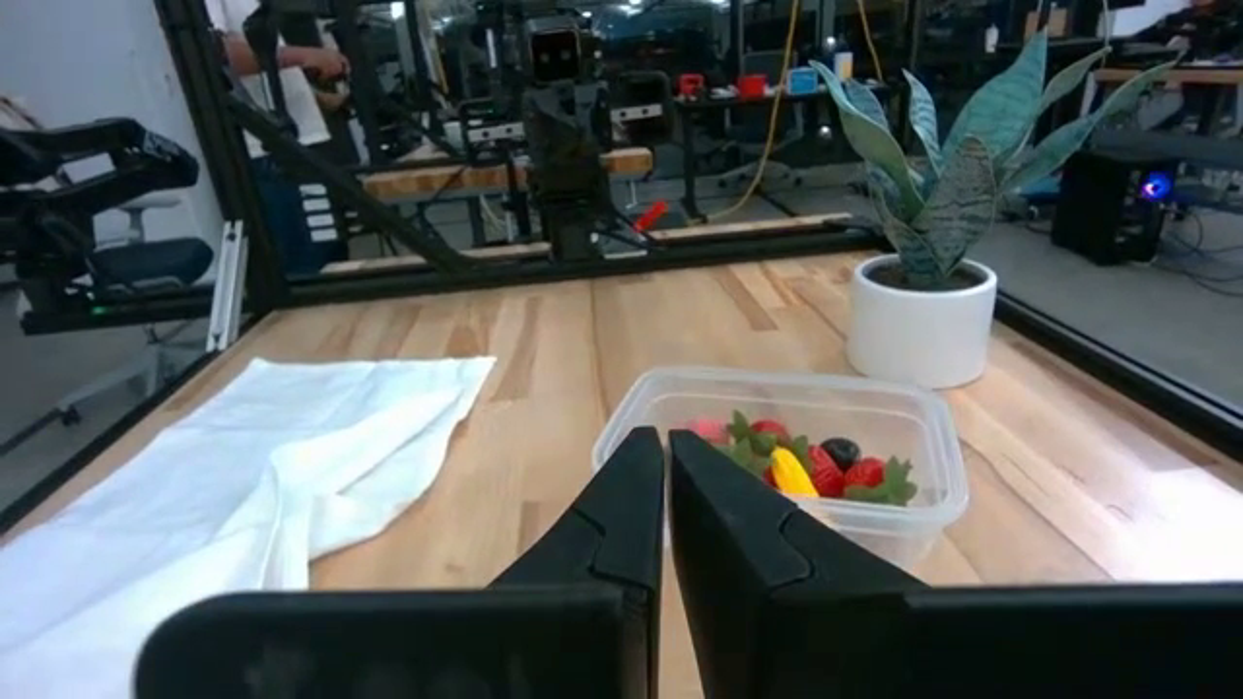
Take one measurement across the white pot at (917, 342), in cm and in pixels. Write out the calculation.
Real span ≈ 9.9 cm
Edges: (852, 316), (990, 327)
Span in the image = √((990 − 852)² + (327 − 316)²) = 138 px
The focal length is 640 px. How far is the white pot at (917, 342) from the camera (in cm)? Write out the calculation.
Depth = focal length × real span / span in the image = 640 × 9.9 / 138 = 45.9 cm
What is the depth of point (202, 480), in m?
0.41
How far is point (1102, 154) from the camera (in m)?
3.17
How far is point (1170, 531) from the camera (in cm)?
31.1
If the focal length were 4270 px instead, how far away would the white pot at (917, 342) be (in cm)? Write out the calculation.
Depth = focal length × real span / span in the image = 4270 × 9.9 / 138 = 306.3 cm
